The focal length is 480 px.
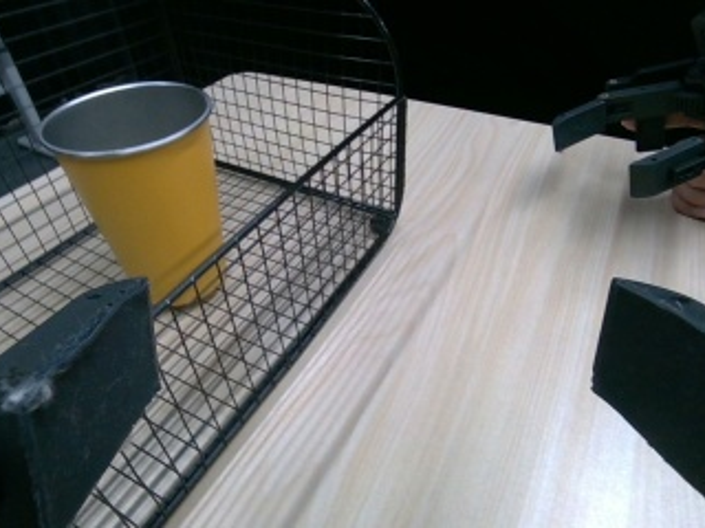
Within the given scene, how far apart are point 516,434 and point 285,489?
11.5 cm

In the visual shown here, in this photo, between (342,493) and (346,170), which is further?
(346,170)

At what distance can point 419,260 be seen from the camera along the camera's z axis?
33.8 centimetres

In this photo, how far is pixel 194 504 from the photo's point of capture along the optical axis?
0.21 m

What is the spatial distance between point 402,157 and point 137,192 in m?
0.17

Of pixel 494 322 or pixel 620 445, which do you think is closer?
pixel 620 445

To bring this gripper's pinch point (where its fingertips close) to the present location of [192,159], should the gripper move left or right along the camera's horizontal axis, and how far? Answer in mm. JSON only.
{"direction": "left", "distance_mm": 84}

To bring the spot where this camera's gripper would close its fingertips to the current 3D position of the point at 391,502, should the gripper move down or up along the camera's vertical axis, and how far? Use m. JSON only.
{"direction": "down", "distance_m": 0.100}

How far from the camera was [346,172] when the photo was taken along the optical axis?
0.43 meters

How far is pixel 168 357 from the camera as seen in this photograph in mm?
274

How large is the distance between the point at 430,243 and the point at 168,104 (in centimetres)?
19.8

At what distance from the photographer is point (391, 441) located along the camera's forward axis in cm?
23.7

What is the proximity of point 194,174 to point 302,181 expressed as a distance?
0.192 ft

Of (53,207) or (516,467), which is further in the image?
(53,207)

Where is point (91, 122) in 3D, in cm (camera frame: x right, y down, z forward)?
(-14.7, -8.0, 26.2)

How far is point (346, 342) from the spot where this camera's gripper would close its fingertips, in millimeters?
174

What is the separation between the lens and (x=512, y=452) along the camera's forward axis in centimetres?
23.2

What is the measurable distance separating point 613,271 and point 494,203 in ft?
0.34

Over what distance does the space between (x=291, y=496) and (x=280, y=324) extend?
0.343 feet

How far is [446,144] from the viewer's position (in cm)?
46.3

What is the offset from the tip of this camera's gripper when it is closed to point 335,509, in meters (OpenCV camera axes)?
(-0.012, 0.102, 0.099)

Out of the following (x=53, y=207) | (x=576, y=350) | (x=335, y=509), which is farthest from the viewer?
(x=53, y=207)

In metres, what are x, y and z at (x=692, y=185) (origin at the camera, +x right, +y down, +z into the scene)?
(0.243, -0.056, 0.350)

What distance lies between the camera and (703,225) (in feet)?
1.19

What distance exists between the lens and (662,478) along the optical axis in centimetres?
22.2

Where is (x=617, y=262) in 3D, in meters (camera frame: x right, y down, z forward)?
(0.181, -0.001, 0.333)

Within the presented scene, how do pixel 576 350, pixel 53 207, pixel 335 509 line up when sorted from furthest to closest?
1. pixel 53 207
2. pixel 576 350
3. pixel 335 509
